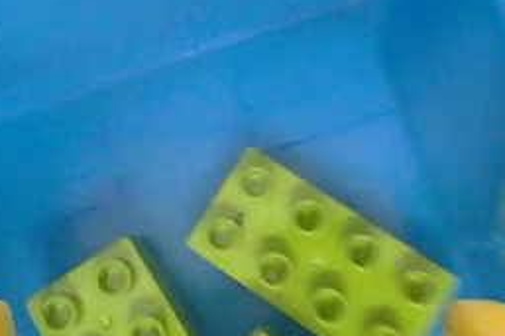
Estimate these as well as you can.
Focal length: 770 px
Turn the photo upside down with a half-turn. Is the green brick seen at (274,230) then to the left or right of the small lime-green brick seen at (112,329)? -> Left
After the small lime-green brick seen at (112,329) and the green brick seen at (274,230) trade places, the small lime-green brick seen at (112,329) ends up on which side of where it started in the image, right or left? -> Right
